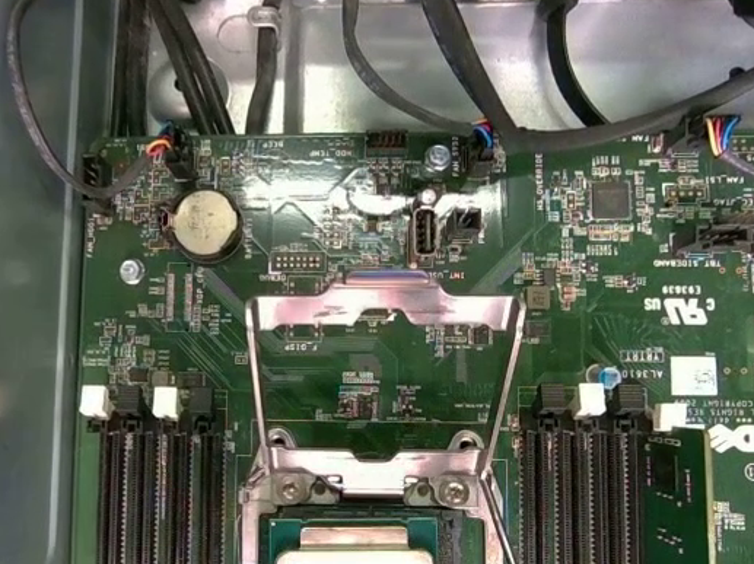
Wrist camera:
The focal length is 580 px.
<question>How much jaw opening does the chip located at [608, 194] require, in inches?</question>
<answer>0.4 inches</answer>
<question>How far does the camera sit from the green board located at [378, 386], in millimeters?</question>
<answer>173 millimeters</answer>
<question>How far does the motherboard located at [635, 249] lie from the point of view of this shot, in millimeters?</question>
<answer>172 millimeters</answer>
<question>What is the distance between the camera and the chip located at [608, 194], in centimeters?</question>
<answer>17.3 centimeters</answer>
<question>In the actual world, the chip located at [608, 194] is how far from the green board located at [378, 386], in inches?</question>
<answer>3.6 inches</answer>
